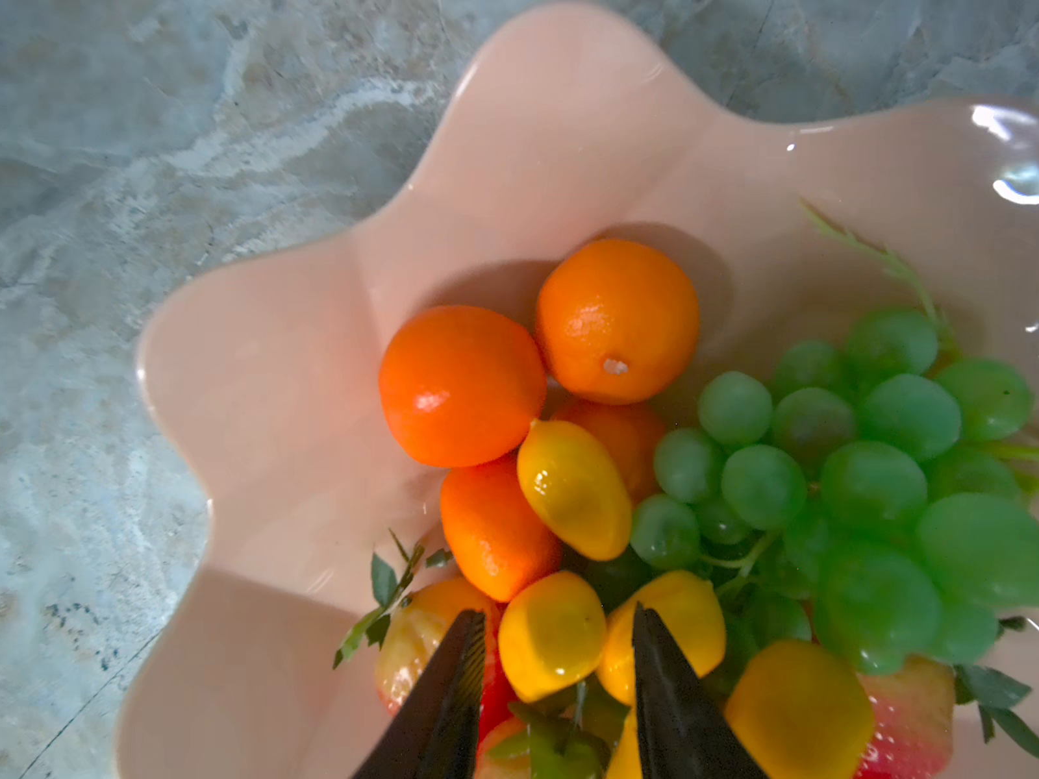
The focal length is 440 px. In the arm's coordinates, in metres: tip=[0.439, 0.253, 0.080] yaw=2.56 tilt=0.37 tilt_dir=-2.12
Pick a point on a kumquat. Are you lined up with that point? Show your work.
Kumquat: pixel (550, 641)
Going straight down, the gripper lands at: (550, 585)
Gap right in the picture: about 0.000 m
Gap up in the picture: about -0.011 m
Picture right, in the arm's axes = (cos(yaw), sin(yaw)) = (cos(2.56), sin(2.56)) = (-0.836, 0.549)
Picture up, in the arm's axes = (-sin(yaw), cos(yaw)) = (-0.549, -0.836)
Move = gap right * picture right + gap up * picture up = 0.000 * (-0.836, 0.549) + (-0.011) * (-0.549, -0.836) = (0.006, 0.009) m
Target = tip + move = (0.439, 0.253) + (0.006, 0.009) = (0.445, 0.262) m
Length of the move = sqrt(0.006^2 + 0.009^2) = 0.011 m
Lined up (within 0.02 m)? 0.011 < 0.02, so yes
